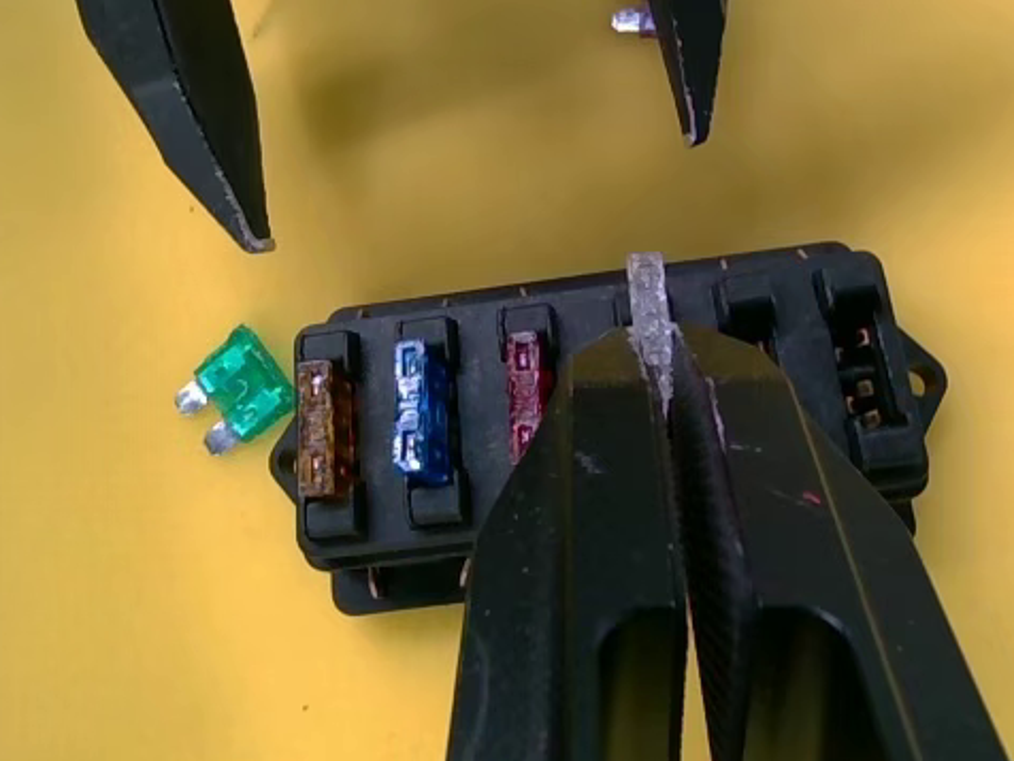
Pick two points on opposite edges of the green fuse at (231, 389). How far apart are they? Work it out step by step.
Physical size ≈ 1.7 cm
Opposite edges: (207, 358), (263, 431)
Size in pixels = √((263 - 207)² + (431 - 358)²) = 92 px
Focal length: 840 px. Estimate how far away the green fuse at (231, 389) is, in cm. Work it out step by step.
Depth = focal length × physical size / size in pixels = 840 × 1.7 / 92 = 15.5 cm
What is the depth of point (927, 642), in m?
0.059
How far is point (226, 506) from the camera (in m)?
0.142
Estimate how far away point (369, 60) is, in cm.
16.7
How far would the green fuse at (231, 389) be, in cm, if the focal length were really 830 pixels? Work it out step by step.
Depth = focal length × physical size / size in pixels = 830 × 1.7 / 92 = 15.3 cm
